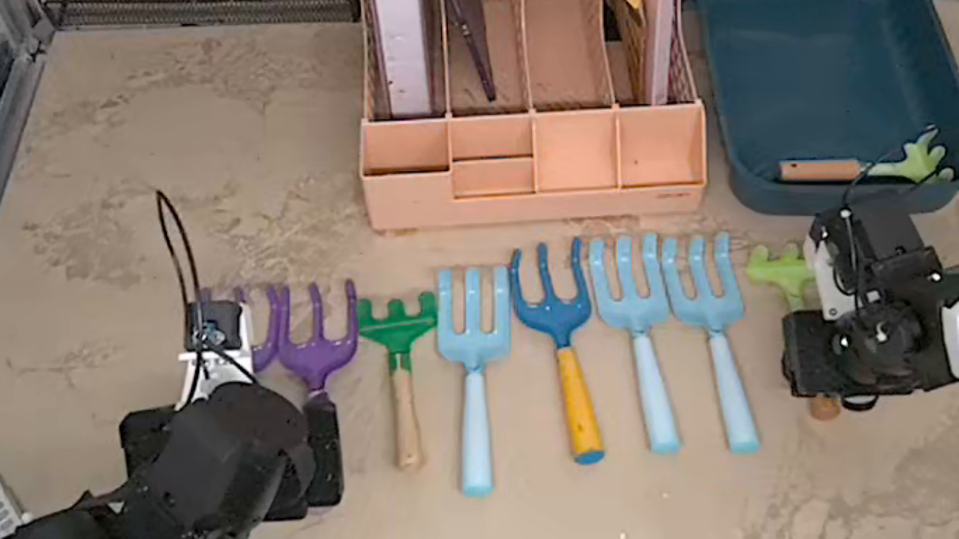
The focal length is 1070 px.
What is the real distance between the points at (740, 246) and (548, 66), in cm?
31.4
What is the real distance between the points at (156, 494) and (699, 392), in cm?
52.0
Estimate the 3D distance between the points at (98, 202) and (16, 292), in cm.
11.5
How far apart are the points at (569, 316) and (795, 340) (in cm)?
21.9
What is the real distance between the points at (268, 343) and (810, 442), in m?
0.487
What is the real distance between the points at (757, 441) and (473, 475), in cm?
24.0
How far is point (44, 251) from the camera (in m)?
1.043
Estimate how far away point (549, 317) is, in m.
0.981
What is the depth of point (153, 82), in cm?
118.4
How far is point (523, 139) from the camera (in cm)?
102.3
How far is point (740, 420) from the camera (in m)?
0.906
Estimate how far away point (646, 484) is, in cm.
89.0
